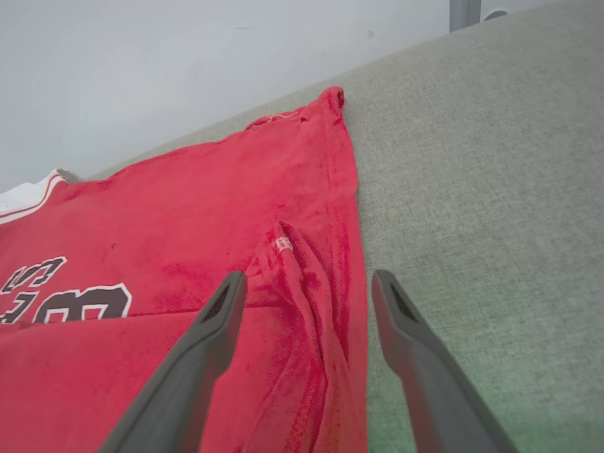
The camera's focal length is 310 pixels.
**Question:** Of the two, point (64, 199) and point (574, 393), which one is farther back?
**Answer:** point (64, 199)

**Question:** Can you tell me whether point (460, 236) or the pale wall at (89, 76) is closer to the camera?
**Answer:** point (460, 236)

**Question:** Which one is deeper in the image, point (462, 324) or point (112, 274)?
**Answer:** point (112, 274)

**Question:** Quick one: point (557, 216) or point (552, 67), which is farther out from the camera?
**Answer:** point (552, 67)

